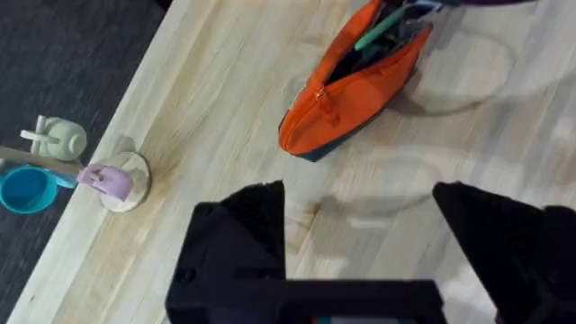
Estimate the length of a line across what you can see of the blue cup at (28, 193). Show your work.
Actual size ≈ 5.7 cm
Edge pixels: (28, 166), (28, 212)
Apparent size = 212 − 166 = 46 px
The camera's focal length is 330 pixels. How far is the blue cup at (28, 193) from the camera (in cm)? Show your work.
Distance from the camera = focal length × actual size ÷ apparent size = 330 × 5.7 ÷ 46 = 40.9 cm
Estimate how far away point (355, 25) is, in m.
0.39
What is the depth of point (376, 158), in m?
0.43
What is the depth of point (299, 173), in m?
0.46
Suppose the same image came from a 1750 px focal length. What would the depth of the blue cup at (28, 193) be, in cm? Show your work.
Distance from the camera = focal length × actual size ÷ apparent size = 1750 × 5.7 ÷ 46 = 216.8 cm
